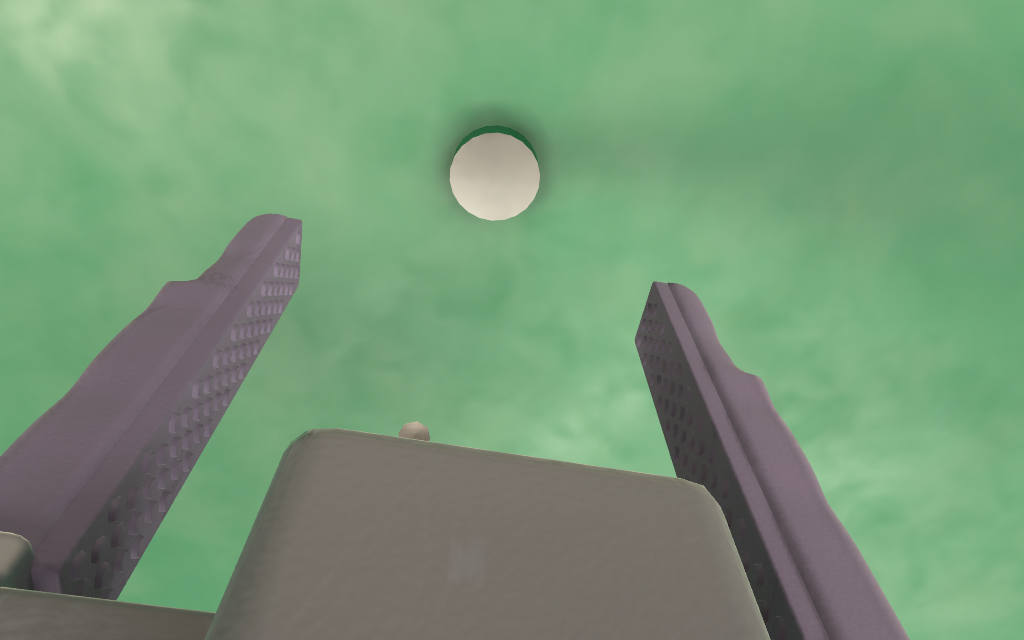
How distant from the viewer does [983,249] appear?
0.263 m

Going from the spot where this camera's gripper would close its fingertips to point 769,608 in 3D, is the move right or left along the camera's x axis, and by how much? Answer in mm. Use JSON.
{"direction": "right", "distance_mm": 41}

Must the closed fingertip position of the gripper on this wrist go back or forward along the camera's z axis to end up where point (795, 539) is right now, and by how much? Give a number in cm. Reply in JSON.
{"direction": "back", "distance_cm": 7.2}

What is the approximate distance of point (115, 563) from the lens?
0.086 metres

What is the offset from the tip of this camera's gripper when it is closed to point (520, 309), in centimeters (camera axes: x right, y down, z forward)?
(1.2, 0.5, 10.5)

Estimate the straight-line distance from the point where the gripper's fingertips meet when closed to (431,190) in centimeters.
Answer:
9.3

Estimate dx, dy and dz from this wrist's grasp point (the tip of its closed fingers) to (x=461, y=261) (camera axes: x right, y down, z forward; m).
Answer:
(-0.010, -0.013, 0.096)

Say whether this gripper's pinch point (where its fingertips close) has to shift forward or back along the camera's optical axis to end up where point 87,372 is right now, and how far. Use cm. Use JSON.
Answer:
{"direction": "back", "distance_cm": 6.9}

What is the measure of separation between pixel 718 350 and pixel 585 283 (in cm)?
12.9

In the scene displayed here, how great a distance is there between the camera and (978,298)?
0.893 ft

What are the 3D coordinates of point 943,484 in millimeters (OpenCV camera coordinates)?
(190, 72, 316)

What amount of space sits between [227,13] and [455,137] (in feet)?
0.261

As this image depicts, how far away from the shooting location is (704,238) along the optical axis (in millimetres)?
260

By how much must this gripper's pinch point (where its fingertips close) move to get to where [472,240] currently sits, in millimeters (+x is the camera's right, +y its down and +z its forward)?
(-6, -20, 92)

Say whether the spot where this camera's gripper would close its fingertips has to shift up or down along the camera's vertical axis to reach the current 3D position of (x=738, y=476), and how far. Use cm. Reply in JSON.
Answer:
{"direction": "down", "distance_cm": 3.2}

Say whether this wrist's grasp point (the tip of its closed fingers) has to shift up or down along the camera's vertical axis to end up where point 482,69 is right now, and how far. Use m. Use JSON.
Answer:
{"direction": "up", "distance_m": 0.072}

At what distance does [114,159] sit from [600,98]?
0.166 metres

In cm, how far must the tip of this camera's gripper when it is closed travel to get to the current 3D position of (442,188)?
9.2

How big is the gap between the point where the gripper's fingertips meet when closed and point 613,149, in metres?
0.100

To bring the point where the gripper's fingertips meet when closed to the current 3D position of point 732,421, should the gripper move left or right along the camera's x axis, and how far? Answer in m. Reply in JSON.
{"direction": "right", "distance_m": 0.045}
